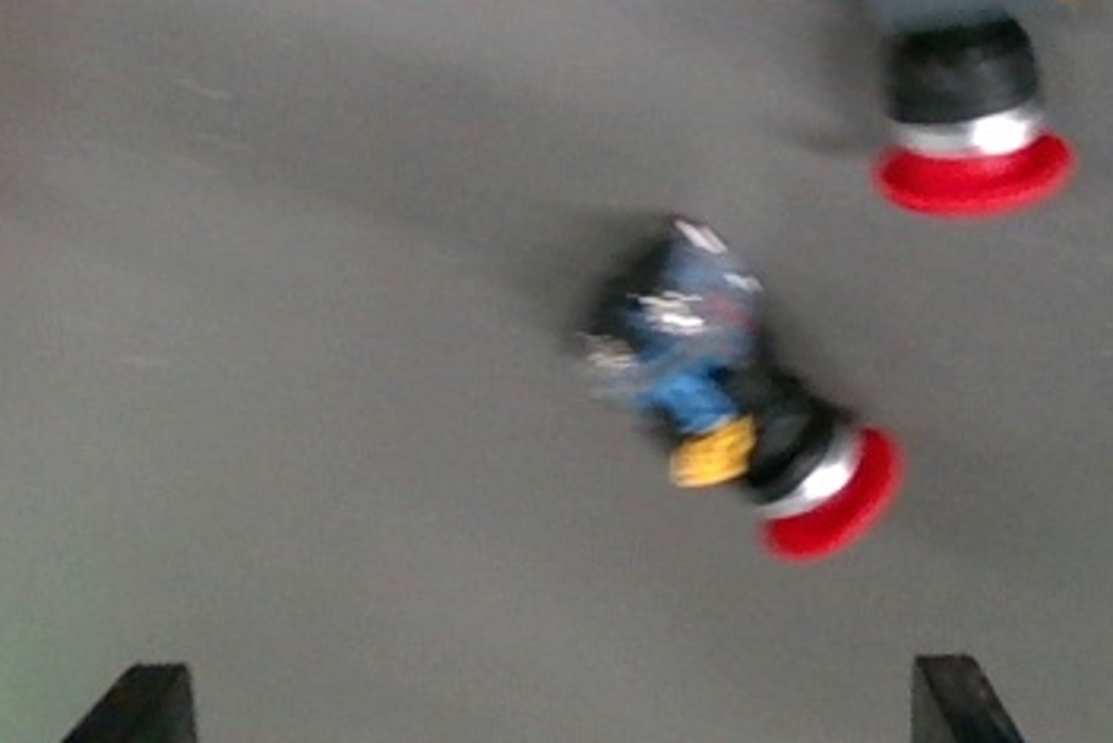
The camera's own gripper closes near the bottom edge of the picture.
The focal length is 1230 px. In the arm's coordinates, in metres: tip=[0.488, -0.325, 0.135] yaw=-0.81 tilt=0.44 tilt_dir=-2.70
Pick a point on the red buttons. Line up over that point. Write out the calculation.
Red buttons: at (738, 390)
Where the gripper would land: (665, 301)
Error right in the picture ~ 0.016 m
Error up in the picture ~ -0.018 m
Picture right, in the arm's axes = (cos(yaw), sin(yaw)) = (cos(-0.81), sin(-0.81)) = (0.689, -0.724)
Picture up, in the arm's axes = (-sin(yaw), cos(yaw)) = (0.724, 0.689)
Move = error right * picture right + error up * picture up = 0.016 * (0.689, -0.724) + (-0.018) * (0.724, 0.689) = (-0.002, -0.024) m
Goal = tip + move = (0.488, -0.325) + (-0.002, -0.024) = (0.486, -0.349) m
Distance to move = sqrt((-0.002)**2 + (-0.024)**2) = 0.024 m
Lined up before the move (within 0.02 m)? 0.024 >= 0.02, so no
